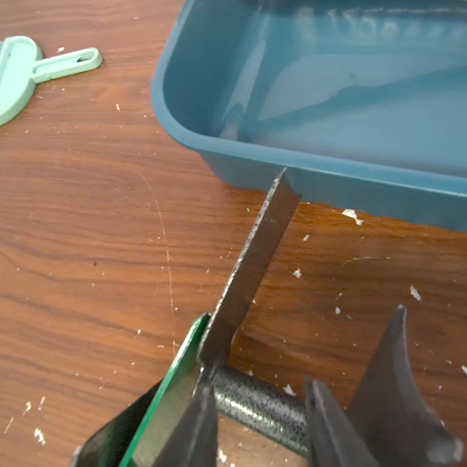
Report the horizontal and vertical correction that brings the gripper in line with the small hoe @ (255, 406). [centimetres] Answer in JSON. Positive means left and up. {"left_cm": 0.5, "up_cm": -4.7}
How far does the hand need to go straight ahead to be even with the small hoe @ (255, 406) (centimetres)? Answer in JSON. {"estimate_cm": 3.2}
